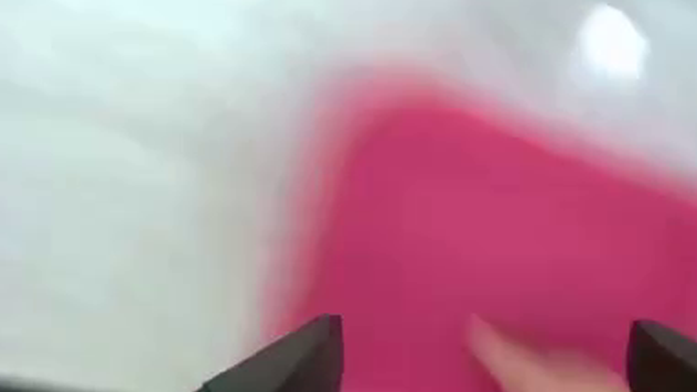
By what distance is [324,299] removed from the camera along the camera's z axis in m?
0.220

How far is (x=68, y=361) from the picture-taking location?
0.220m

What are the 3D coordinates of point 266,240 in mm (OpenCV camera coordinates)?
(-28, 16, 216)

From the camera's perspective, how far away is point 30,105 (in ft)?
0.670

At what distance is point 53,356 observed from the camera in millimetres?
220

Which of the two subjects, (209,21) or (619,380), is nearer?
(209,21)

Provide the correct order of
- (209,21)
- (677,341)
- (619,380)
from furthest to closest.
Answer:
(619,380)
(209,21)
(677,341)

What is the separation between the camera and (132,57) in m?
0.203

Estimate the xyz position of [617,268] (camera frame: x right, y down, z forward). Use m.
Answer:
(0.107, 0.029, 0.224)

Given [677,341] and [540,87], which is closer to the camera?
[677,341]

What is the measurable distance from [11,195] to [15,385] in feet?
0.221

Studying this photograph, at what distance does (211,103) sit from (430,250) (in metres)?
0.091

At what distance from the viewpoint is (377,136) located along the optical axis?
211mm

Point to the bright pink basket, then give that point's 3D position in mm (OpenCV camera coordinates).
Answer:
[580,325], at (94, 52, 227)

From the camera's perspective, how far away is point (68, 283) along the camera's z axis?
0.215m

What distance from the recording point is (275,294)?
0.220 metres

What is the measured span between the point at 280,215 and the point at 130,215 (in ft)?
0.161

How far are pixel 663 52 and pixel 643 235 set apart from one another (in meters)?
0.070
